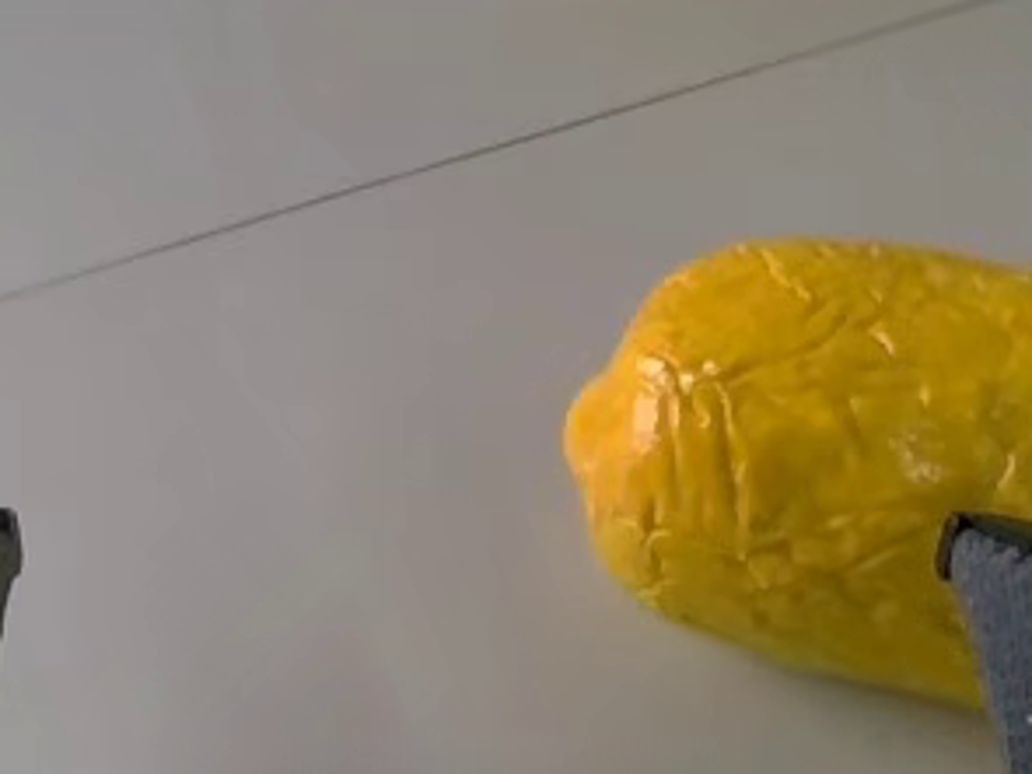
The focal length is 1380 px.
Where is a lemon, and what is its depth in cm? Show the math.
Pixel: (935, 467)
Endpoints: (898, 690), (992, 263)
Size in the image = sqrt((992 - 898)^2 + (690 - 263)^2) = 437 px
Actual size ≈ 4.9 cm
Distance = focal length * actual size / size in the image = 1380 * 4.9 / 437 = 15.5 cm
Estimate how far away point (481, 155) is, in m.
0.271
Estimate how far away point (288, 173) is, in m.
0.284
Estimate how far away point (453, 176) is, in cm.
26.9
